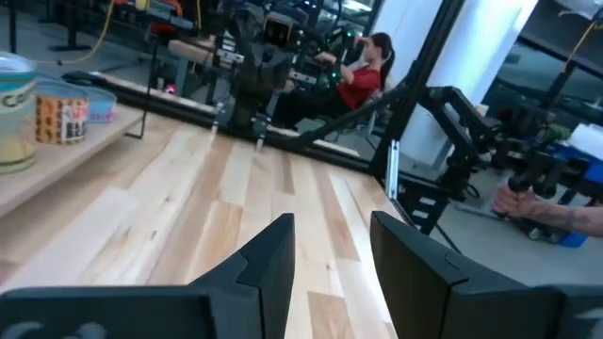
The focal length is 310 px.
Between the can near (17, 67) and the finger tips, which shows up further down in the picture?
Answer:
the finger tips
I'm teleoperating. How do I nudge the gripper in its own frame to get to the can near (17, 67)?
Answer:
26.7 cm to the left / 5.2 cm up / 18.8 cm forward
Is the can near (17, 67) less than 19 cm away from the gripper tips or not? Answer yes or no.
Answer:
no
